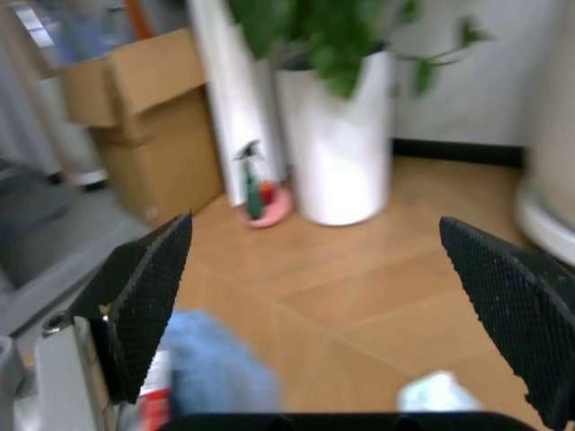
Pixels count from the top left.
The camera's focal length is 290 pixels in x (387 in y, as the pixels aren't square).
What's the distance to the spot at [317, 17] from the camera position? -> 0.724 metres.
What is the distance between the camera and the spot at [551, 75]? -> 0.619 metres.
Distance of the spot at [535, 221] from the lens? -> 0.702 metres.
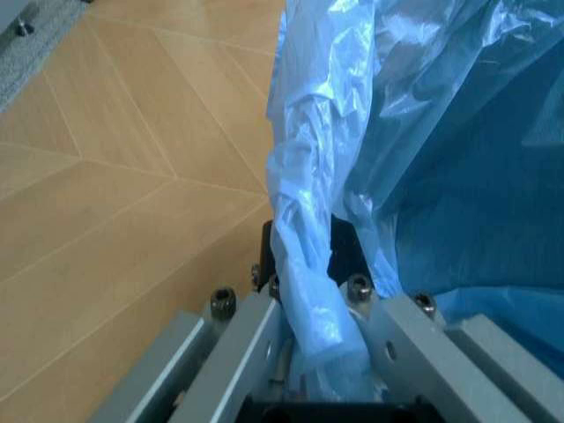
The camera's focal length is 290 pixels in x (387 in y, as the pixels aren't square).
What's the distance to the spot at [189, 100] from the camera position? -> 0.708 metres.
What is the distance between the camera and the spot at [80, 225]? -> 0.529 metres.
Distance of the spot at [47, 374] from the lens? -> 0.420 metres.
